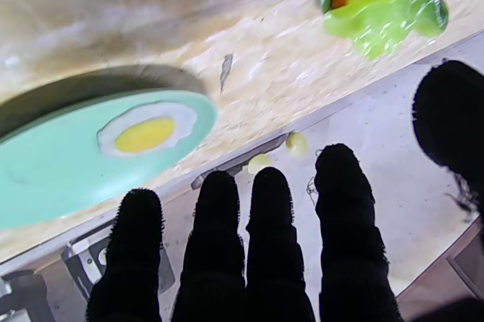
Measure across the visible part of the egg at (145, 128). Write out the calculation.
Real size: about 7.2 cm
Edges: (97, 139), (197, 117)
Apparent size = sqrt((197 - 97)^2 + (139 - 117)^2) = 102 px
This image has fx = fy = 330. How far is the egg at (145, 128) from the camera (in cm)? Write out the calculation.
Distance = focal length * real size / apparent size = 330 * 7.2 / 102 = 23.3 cm
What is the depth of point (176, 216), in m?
0.458
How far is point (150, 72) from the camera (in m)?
0.210
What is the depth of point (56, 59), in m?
0.157
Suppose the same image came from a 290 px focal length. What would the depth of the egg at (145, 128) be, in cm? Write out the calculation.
Distance = focal length * real size / apparent size = 290 * 7.2 / 102 = 20.5 cm
